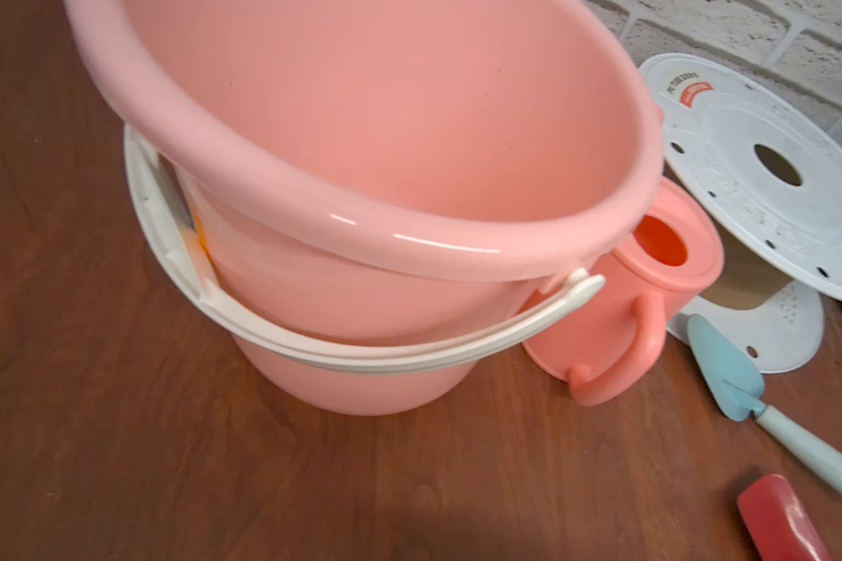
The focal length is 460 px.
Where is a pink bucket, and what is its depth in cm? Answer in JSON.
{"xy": [399, 117], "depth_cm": 28.7}
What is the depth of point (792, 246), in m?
0.342
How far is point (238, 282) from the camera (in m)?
0.170
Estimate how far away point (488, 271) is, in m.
0.129
